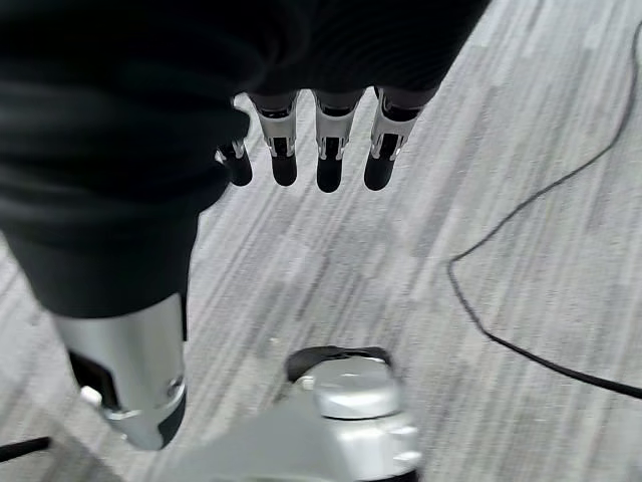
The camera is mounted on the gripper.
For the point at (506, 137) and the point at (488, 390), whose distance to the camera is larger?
That's the point at (506, 137).
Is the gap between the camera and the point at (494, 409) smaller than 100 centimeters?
yes
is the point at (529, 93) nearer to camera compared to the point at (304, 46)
no
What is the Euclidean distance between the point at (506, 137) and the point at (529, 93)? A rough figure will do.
12 centimeters or so.
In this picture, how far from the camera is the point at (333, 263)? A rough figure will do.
The camera is 62 centimeters from the point at (333, 263).
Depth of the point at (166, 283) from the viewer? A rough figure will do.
7 centimeters from the camera.
